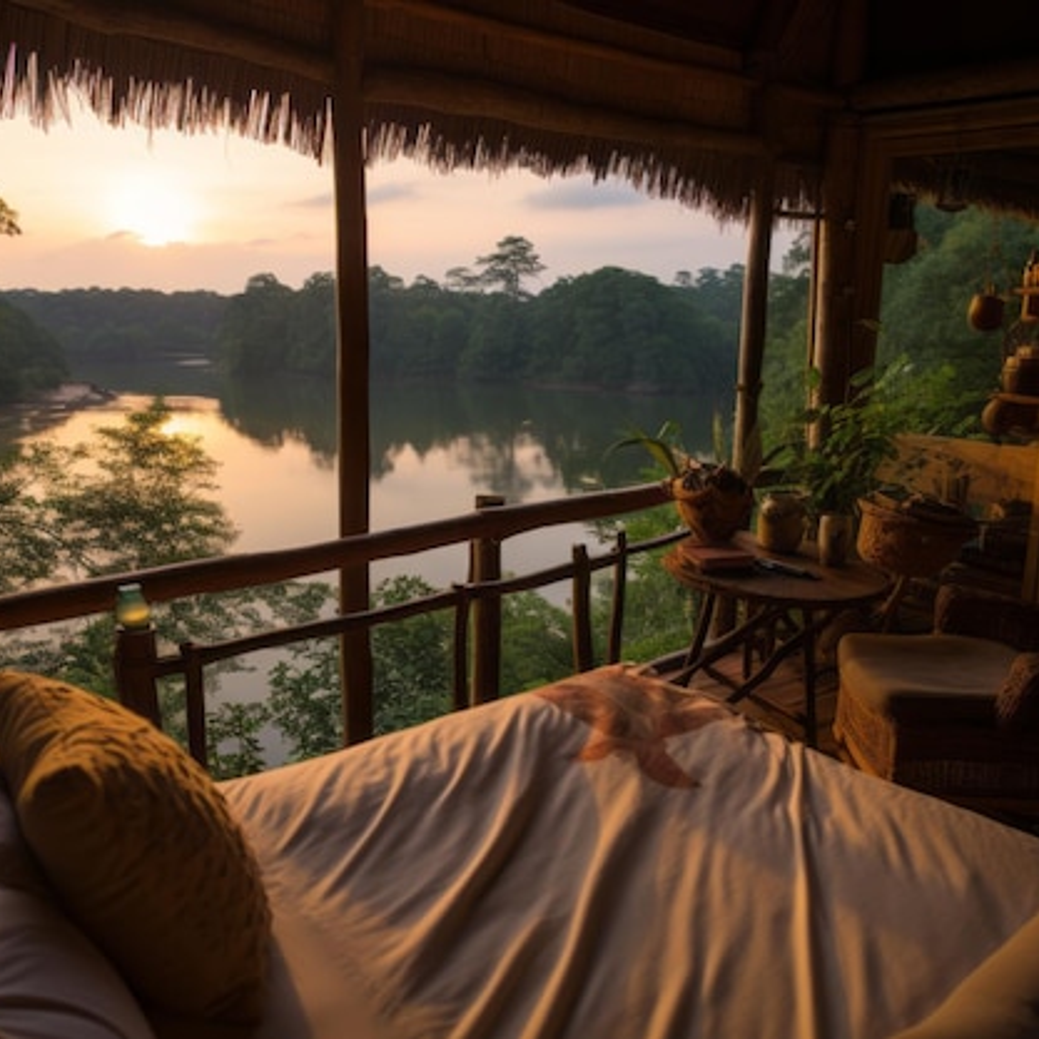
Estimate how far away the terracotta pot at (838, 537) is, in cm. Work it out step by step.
Endpoints: (835, 513), (835, 568)
Real size: about 18.7 cm
Apparent size = 568 - 513 = 55 px
Focal length: about 960 px
Depth = focal length * real size / apparent size = 960 * 18.7 / 55 = 326.4 cm
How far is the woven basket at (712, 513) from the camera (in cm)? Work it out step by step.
Endpoints: (672, 502), (753, 502)
Real size: about 28.3 cm
Apparent size = 753 - 672 = 81 px
Depth = focal length * real size / apparent size = 960 * 28.3 / 81 = 335.4 cm
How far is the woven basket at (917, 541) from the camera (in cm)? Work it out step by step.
Endpoints: (856, 536), (975, 536)
Real size: about 39.2 cm
Apparent size = 975 - 856 = 119 px
Depth = focal length * real size / apparent size = 960 * 39.2 / 119 = 316.2 cm
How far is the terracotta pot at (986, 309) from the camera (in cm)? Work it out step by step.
Endpoints: (989, 285), (989, 333)
Real size: about 24.3 cm
Apparent size = 333 - 285 = 48 px
Depth = focal length * real size / apparent size = 960 * 24.3 / 48 = 486.0 cm
